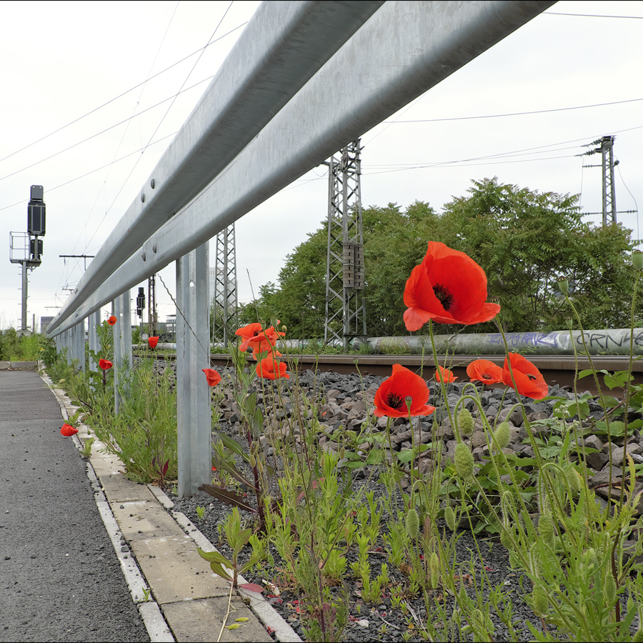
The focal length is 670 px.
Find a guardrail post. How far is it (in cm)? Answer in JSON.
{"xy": [192, 372], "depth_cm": 191.9}
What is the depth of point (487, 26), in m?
0.821
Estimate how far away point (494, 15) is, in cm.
81.2
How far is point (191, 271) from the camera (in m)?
1.950
